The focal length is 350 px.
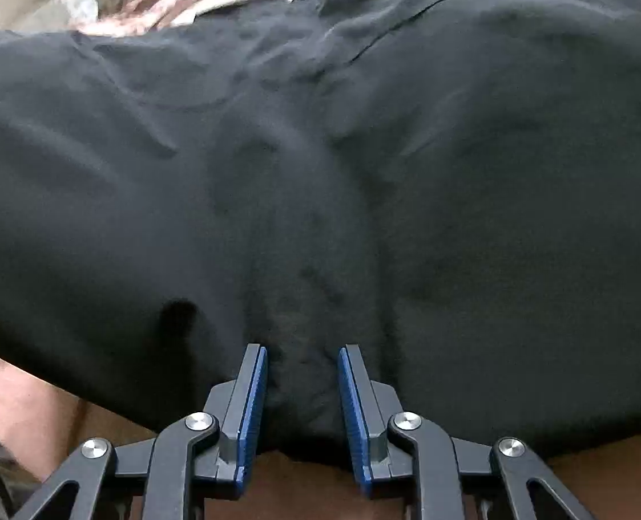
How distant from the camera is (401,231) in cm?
12.9

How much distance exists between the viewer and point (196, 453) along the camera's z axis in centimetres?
6.8

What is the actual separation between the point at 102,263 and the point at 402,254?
0.345 ft

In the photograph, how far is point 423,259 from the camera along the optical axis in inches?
4.93

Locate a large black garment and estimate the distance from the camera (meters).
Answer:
[478,138], 0.122 meters

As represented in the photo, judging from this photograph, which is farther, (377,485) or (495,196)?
(495,196)

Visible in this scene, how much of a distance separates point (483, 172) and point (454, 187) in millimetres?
13

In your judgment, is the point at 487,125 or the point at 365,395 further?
the point at 487,125

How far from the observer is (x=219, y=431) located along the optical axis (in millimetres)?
73

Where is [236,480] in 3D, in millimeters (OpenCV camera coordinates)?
(-17, 45, 64)

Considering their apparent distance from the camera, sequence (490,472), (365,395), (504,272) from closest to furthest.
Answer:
(490,472) < (365,395) < (504,272)

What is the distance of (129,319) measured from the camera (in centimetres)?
10.9

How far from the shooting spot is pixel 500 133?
0.119m

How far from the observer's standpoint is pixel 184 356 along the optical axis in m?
0.119

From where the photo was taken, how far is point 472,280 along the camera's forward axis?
116 millimetres

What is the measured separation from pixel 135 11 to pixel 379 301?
103.1cm

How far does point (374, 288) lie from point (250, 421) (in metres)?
0.067

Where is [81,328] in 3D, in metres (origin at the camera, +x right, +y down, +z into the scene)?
(-0.081, 0.023, 0.103)
